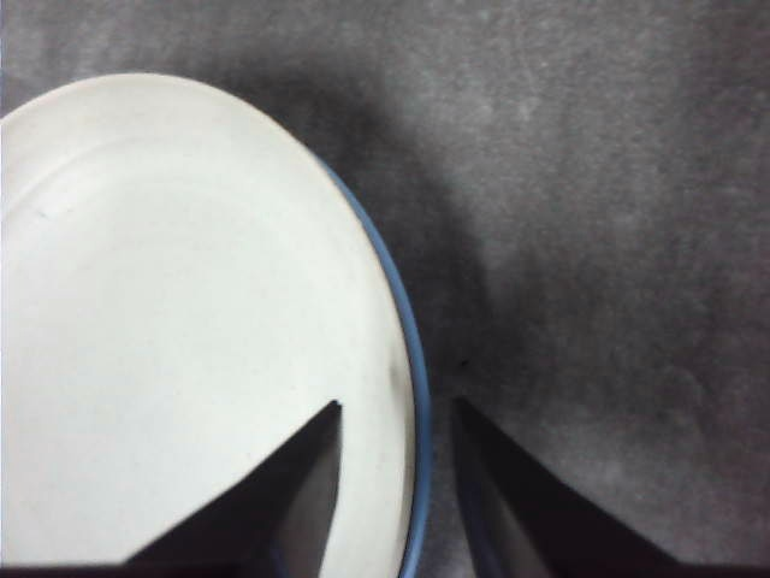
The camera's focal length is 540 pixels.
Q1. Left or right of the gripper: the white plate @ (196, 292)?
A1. The side of the gripper that the white plate @ (196, 292) is on is the left.

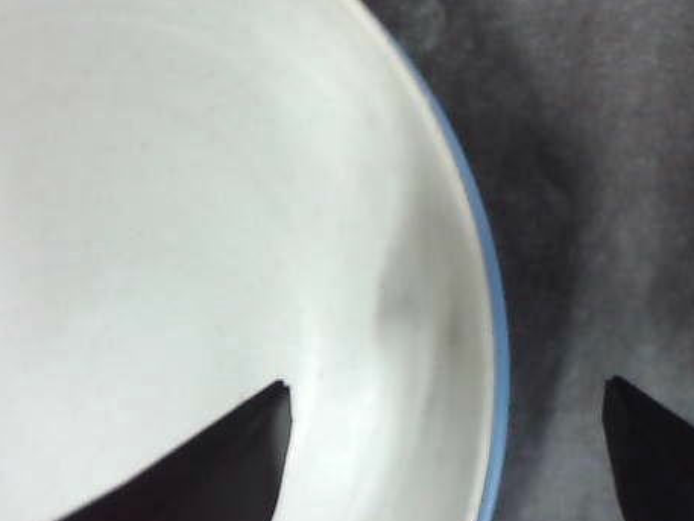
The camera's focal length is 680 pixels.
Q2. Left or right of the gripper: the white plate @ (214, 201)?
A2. The side of the gripper that the white plate @ (214, 201) is on is the left.

